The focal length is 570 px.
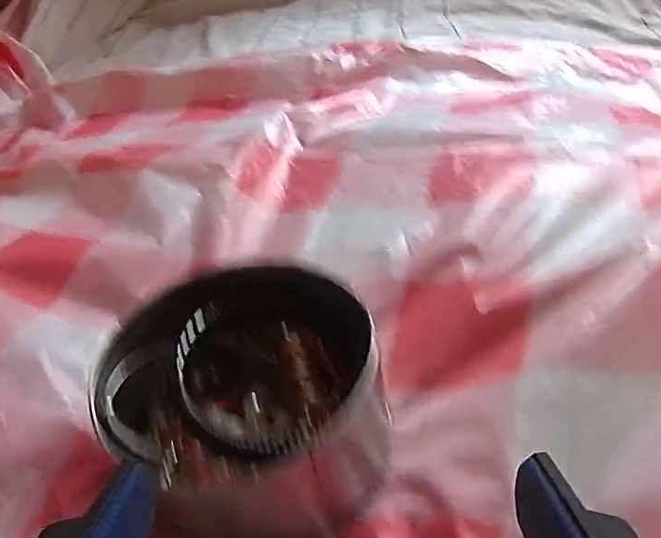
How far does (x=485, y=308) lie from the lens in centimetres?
22.2

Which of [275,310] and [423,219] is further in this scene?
[423,219]

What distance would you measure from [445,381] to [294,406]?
0.059 metres

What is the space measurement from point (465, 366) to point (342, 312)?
53mm

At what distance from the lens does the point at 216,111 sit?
0.448 m

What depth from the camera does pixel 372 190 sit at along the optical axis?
1.014ft

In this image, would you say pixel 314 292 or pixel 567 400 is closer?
pixel 567 400

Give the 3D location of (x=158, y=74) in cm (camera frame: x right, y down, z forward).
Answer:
(-15.9, -18.4, 48.9)

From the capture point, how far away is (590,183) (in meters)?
0.268

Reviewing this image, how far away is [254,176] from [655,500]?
0.870 feet

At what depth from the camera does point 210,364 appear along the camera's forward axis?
0.634ft

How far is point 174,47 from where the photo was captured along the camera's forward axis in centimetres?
66.4

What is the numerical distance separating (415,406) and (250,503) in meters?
0.076

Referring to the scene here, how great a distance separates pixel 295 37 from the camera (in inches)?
24.06

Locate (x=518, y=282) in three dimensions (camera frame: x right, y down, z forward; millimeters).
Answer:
(78, 5, 225)

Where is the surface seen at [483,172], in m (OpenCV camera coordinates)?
(0.083, -0.053, 0.296)

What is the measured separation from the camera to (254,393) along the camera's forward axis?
188 mm

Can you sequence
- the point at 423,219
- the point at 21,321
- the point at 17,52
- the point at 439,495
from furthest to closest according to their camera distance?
the point at 17,52, the point at 423,219, the point at 21,321, the point at 439,495

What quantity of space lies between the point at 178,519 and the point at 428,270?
0.150 metres

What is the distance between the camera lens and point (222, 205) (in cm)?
30.3

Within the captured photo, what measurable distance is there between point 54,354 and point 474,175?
0.228 meters

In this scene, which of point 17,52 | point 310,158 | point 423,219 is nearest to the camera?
point 423,219

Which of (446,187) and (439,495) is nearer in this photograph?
(439,495)
